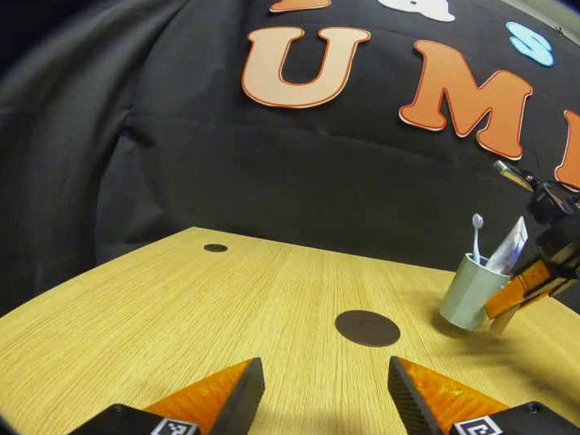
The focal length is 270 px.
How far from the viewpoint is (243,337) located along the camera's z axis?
0.904 feet

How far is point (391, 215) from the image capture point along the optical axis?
637 mm

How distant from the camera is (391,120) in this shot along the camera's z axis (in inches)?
22.53

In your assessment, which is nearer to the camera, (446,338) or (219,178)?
(446,338)

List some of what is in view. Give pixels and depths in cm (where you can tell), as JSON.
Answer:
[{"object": "white toothpaste tube", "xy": [510, 247], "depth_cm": 27.0}, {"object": "wooden table", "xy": [170, 305], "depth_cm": 32.0}, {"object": "pale green-grey cup", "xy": [467, 292], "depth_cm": 28.2}, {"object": "dark round coaster", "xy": [367, 328], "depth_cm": 32.3}, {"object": "white toothbrush", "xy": [477, 225]}]

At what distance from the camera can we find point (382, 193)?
24.70 inches

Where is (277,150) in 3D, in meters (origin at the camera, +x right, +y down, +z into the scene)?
(-0.035, -0.193, 0.644)

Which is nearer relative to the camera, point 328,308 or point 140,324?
point 140,324

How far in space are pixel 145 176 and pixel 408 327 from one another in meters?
0.722

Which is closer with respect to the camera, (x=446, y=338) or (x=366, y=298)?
(x=446, y=338)

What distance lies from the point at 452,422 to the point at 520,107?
85.5 centimetres

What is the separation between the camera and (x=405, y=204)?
2.043 feet

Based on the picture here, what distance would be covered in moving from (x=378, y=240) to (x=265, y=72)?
0.591 m

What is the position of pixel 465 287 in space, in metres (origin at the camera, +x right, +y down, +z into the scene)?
(0.238, 0.102, 0.287)

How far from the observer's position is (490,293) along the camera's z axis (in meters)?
0.261

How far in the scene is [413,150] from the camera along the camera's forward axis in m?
0.582

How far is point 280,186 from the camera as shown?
0.668 meters

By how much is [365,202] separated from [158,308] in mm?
532
